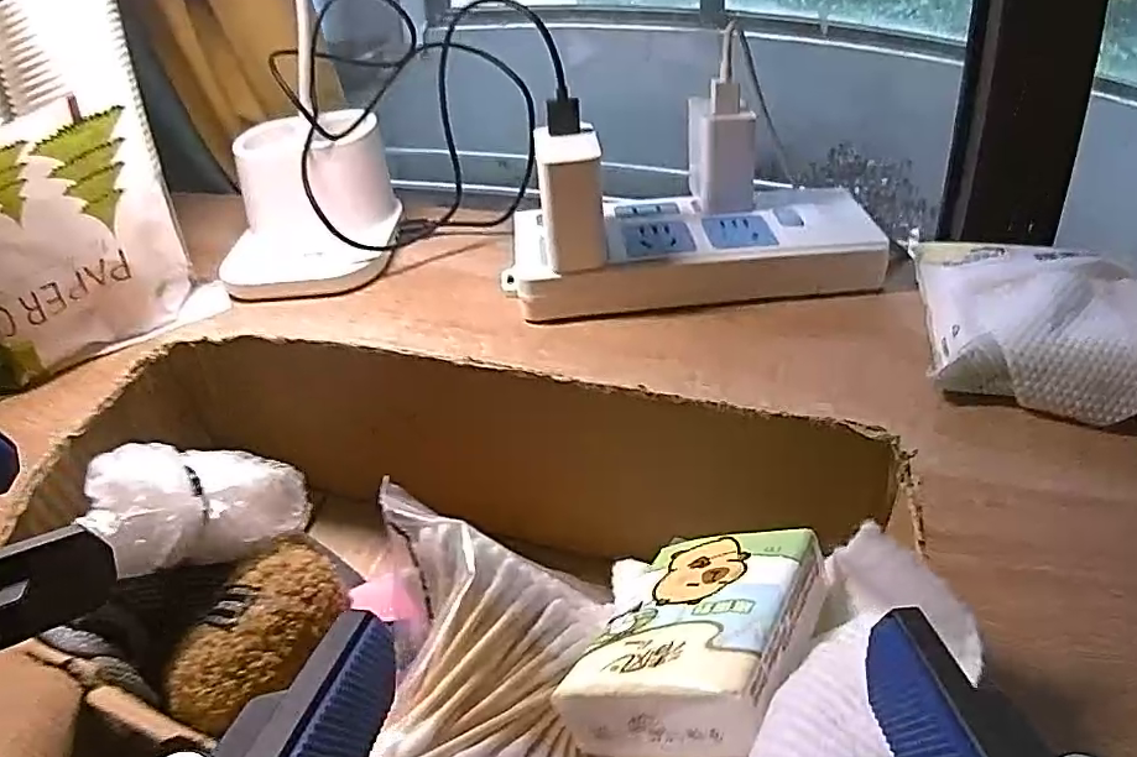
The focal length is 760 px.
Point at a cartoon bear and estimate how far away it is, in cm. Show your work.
Location: (705, 565)
Edges: (652, 593), (741, 549)
Size in pixels = √((741 - 652)² + (593 - 549)²) = 99 px
True size ≈ 2.5 cm
Distance from the camera = focal length · true size / size in pixels = 760 · 2.5 / 99 = 19.2 cm
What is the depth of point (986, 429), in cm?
29.8
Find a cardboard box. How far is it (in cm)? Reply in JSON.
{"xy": [568, 470], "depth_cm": 23.4}
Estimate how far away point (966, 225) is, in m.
0.453
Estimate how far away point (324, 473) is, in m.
0.268
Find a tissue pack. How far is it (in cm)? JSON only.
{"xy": [678, 683], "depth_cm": 14.7}
